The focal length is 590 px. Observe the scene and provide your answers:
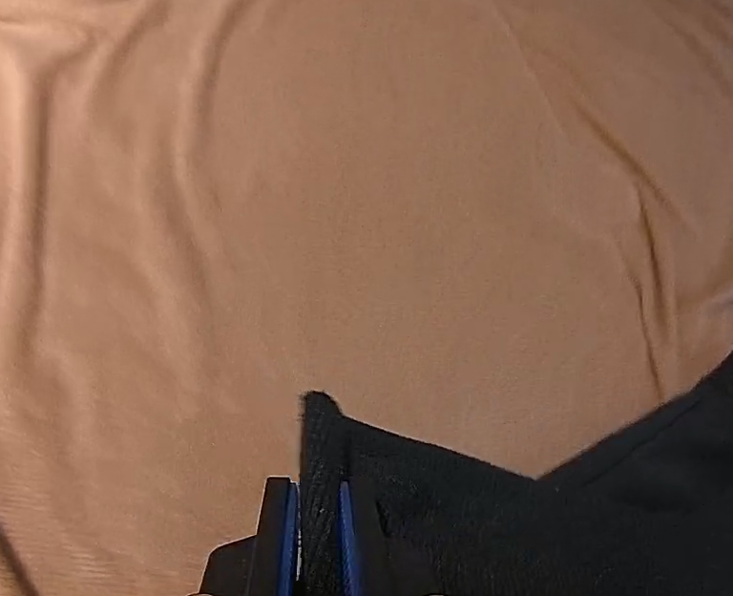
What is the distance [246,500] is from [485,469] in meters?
0.067

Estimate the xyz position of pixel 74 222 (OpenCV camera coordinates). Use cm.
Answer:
(-11.0, -3.0, 20.1)

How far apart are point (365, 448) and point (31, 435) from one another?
10.0 centimetres

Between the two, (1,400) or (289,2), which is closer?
(1,400)

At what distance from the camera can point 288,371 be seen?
0.588ft

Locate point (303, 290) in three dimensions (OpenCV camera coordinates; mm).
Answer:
(-21, -2, 198)

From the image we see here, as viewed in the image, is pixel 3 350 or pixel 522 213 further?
pixel 522 213

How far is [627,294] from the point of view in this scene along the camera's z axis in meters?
0.223

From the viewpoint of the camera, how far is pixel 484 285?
0.212m

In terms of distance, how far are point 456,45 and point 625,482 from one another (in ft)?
0.831

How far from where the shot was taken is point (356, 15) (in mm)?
318

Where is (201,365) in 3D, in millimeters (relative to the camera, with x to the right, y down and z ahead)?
(-51, 21, 175)

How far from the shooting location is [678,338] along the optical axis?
0.212 m

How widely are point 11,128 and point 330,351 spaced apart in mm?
184

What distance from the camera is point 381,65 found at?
0.289m

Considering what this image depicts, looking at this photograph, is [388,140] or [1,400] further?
[388,140]

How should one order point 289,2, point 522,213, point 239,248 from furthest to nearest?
point 289,2, point 522,213, point 239,248

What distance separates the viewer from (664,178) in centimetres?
27.2

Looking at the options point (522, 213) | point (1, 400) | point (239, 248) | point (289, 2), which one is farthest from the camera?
point (289, 2)

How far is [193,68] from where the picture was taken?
0.267m

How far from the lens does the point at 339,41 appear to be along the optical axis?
0.298m

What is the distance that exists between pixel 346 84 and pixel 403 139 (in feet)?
0.155

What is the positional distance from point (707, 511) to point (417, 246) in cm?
14.0
